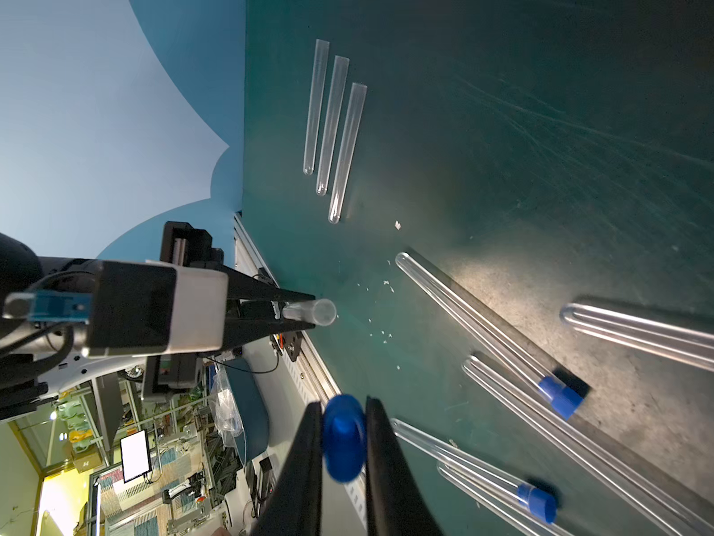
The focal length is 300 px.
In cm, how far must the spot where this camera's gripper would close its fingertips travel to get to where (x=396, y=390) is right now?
25.4

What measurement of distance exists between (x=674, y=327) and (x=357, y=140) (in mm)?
273

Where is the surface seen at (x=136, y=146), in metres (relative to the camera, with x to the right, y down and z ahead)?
(-0.445, -0.228, 0.564)

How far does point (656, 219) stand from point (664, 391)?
80mm

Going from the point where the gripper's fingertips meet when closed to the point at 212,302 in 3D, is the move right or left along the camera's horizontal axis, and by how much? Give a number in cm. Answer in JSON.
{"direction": "left", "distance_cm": 6.1}

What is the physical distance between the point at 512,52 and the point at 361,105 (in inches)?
5.98

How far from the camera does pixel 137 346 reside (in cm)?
11.2

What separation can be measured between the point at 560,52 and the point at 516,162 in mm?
57

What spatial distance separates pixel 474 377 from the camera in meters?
0.243

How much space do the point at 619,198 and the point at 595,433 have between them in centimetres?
12.7

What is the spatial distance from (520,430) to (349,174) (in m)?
0.269

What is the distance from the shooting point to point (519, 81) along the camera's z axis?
0.187m

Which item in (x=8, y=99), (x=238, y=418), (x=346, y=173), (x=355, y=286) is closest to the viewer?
(x=346, y=173)

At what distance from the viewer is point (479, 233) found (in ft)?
0.742

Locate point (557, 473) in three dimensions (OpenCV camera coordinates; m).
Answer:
(0.130, 0.125, 0.213)

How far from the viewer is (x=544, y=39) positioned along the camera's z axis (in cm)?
17.3

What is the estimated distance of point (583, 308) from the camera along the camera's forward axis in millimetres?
183

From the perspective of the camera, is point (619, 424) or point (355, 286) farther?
point (355, 286)

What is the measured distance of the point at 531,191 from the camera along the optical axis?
0.193 metres

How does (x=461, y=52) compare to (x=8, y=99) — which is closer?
(x=461, y=52)

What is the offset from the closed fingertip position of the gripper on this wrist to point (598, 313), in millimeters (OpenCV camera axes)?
(135, -22, 81)

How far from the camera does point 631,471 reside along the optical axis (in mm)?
180

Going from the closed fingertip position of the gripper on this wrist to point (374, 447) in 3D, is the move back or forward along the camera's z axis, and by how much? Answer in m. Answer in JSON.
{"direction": "back", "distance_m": 0.018}

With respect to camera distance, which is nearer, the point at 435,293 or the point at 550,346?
the point at 550,346

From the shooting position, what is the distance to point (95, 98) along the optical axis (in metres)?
0.492

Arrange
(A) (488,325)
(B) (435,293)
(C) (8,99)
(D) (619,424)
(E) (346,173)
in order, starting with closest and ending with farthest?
(D) (619,424), (A) (488,325), (B) (435,293), (E) (346,173), (C) (8,99)

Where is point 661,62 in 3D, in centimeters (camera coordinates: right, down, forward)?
(13.9, -8.8, 14.1)
